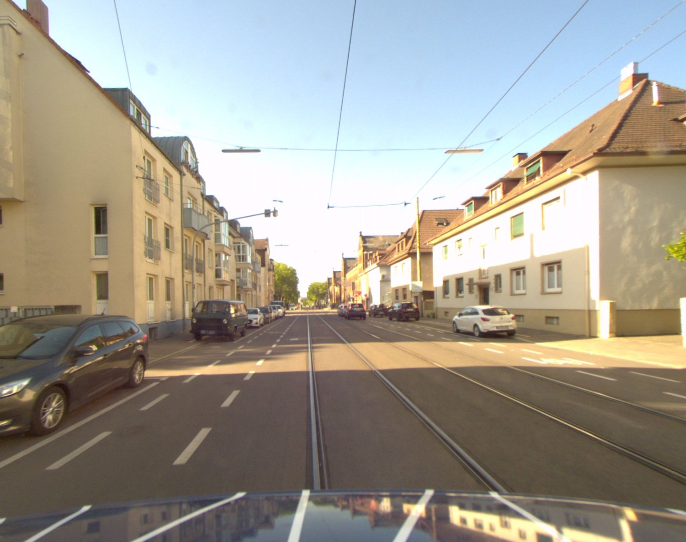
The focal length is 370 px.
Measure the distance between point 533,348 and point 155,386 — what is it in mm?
13745

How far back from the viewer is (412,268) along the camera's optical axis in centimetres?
4121

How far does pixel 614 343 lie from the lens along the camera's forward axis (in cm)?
1461

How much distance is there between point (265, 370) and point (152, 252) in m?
9.96

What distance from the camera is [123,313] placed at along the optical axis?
13.7 meters

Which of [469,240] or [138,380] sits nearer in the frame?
[138,380]

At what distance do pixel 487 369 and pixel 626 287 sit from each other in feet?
31.2

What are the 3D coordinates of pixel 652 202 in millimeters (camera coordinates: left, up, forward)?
(-11676, 2500, 15668)

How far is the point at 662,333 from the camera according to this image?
15.3m

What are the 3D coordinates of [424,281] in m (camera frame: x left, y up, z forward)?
(-8.58, -1.24, 41.18)

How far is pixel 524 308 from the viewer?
20.2 meters

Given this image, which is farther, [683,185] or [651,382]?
[683,185]

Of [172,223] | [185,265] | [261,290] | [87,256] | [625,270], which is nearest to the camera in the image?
[87,256]

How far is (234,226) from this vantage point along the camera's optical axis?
41.4 m

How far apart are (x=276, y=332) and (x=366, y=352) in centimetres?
983

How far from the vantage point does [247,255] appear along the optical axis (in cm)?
3992

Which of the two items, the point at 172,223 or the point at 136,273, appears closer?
the point at 136,273

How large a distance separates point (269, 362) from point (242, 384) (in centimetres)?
292

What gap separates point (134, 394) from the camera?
663cm

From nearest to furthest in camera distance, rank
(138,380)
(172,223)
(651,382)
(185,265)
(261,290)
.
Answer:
(138,380), (651,382), (172,223), (185,265), (261,290)

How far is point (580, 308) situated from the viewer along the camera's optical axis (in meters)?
16.1

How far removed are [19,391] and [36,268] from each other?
1287 cm

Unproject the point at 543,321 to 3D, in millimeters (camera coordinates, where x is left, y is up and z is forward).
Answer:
(-9471, -2543, 18521)
